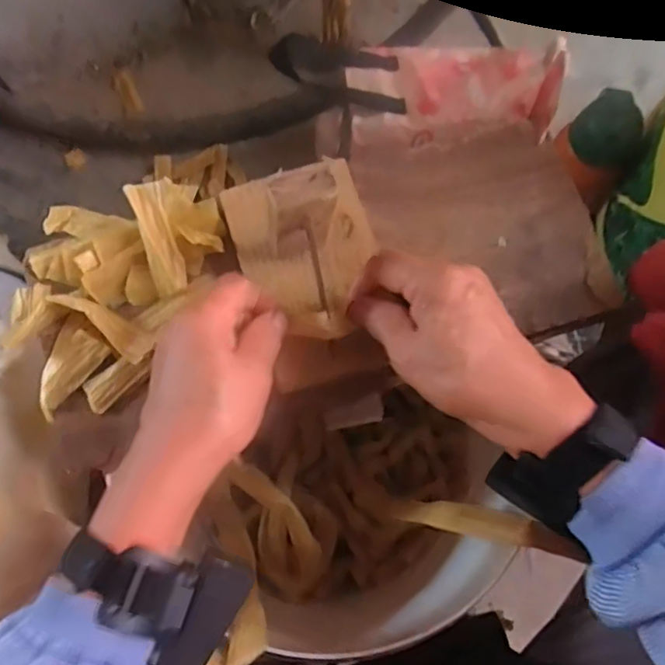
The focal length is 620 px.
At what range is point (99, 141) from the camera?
75.7cm

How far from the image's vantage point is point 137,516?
0.961ft

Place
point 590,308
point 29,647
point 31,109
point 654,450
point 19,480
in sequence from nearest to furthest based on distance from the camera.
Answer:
point 29,647 < point 654,450 < point 19,480 < point 590,308 < point 31,109

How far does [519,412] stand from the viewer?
0.304 metres

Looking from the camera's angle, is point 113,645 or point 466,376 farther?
point 466,376

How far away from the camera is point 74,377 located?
39.1cm

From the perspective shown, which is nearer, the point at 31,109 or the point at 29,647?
the point at 29,647

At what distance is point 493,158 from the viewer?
1.479 ft

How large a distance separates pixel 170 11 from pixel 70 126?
193mm

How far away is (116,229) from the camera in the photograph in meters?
0.412

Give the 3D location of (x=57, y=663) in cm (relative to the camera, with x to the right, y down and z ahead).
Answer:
(-11.7, 14.1, 26.2)

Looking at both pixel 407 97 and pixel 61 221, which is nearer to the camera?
pixel 61 221

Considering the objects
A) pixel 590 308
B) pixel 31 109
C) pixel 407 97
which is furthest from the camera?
pixel 31 109

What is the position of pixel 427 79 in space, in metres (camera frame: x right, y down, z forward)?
(0.104, -0.277, 0.676)

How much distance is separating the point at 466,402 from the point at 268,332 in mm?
121

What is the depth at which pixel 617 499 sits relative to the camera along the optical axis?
0.283 m

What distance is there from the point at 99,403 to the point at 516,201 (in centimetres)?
31.7

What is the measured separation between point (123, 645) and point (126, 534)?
0.048 metres

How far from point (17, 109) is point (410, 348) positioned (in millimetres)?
658

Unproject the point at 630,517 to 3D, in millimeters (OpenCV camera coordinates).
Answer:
(135, 84, 280)

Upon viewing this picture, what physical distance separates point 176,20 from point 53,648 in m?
0.759

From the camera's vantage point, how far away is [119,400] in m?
0.391

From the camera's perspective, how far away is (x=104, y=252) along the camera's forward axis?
40.1cm
